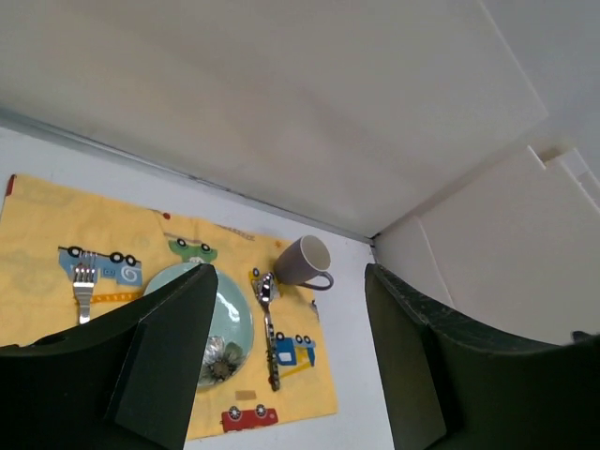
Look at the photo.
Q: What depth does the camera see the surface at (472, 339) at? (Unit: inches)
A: approximately 2.8in
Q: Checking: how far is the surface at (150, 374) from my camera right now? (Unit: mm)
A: approximately 87mm
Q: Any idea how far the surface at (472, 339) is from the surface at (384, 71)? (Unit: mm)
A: approximately 629mm
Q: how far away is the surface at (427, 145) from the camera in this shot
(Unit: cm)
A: approximately 81.4cm
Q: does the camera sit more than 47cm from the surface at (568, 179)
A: yes
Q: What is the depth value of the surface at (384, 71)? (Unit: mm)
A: approximately 618mm
